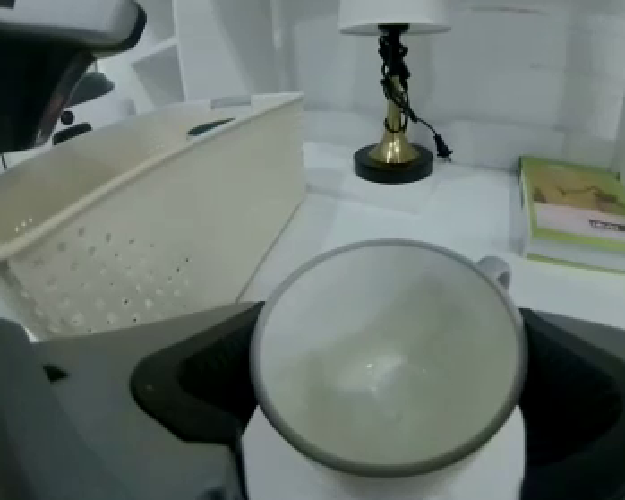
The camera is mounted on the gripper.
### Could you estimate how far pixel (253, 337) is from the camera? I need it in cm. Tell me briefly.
Pixel (253, 337) appears at a camera distance of 9.8 cm.

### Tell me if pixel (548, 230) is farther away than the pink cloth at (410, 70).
I don't see the pink cloth anywhere in the frame.

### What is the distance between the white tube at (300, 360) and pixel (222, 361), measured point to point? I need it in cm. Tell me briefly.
I can't spot any white tube.

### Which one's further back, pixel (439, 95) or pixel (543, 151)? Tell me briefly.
Checking pixel (439, 95) against pixel (543, 151), the farther from the camera turns out to be pixel (439, 95).

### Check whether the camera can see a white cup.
yes

